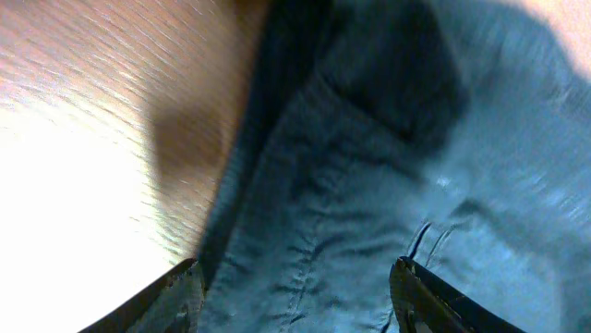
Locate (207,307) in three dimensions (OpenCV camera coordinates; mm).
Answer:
(-44, 68, 145)

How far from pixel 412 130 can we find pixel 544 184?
0.487ft

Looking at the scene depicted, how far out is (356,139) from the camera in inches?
6.25

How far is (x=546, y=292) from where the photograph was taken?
0.273 m

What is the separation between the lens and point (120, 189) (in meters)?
0.120

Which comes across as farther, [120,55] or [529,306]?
[529,306]

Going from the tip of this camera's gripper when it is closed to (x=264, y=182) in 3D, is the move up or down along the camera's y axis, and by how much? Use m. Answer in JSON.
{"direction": "up", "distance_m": 0.026}

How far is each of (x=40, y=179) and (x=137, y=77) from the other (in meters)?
0.051

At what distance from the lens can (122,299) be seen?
0.129 meters

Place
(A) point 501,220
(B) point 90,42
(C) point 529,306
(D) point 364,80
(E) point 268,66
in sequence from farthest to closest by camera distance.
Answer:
(C) point 529,306
(A) point 501,220
(D) point 364,80
(E) point 268,66
(B) point 90,42

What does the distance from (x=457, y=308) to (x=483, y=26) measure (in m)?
0.178

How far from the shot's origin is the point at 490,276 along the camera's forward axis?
23.4 centimetres

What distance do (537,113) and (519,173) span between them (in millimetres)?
45

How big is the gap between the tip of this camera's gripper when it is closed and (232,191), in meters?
0.057

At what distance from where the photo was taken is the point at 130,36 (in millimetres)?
110

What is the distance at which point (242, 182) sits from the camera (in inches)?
5.49

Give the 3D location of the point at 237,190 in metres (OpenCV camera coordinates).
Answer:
(-0.028, 0.011, 0.139)

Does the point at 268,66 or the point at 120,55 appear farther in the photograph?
the point at 268,66

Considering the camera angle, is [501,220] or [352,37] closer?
[352,37]

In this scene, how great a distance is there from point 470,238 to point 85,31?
0.814 ft

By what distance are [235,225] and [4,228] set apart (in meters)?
0.084

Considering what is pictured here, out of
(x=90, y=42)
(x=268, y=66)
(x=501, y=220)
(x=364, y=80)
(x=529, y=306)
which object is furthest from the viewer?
(x=529, y=306)

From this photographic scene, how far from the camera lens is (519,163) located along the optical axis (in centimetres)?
21.8

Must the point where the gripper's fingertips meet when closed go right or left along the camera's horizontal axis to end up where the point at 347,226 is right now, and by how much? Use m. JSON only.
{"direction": "right", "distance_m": 0.029}

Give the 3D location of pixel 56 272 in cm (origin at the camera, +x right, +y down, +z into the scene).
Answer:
(-9.5, 4.2, 11.7)

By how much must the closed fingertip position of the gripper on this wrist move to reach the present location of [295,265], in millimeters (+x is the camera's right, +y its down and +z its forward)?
(0, 18, 65)

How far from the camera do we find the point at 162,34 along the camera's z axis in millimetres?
114
